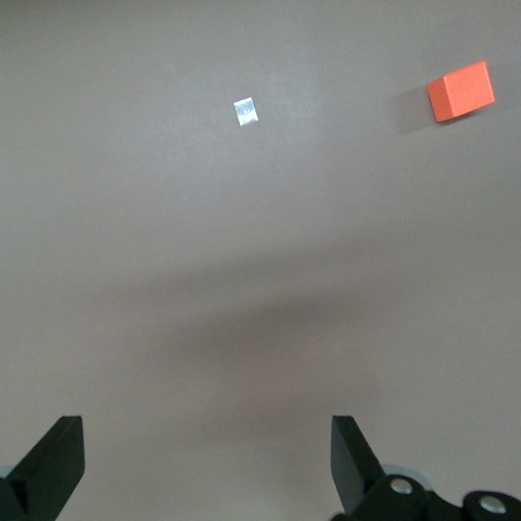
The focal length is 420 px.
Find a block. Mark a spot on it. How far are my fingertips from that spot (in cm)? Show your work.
Where the fingertips would meet: pixel (209, 424), depth ≈ 16.4 cm
Block: pixel (462, 91), depth ≈ 48.5 cm
Ahead = object depth - fingertip depth = 48.5 - 16.4 = 32.1 cm
Right of the fingertips ≈ 27.5 cm
Down from the fingertips ≈ -26.4 cm
Distance = √(ahead² + right² + down²) = √(32.1² + 27.5² + (-26.4)²) = 49.8 cm
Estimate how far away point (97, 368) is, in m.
0.613
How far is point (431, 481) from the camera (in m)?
0.633
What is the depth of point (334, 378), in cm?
60.4
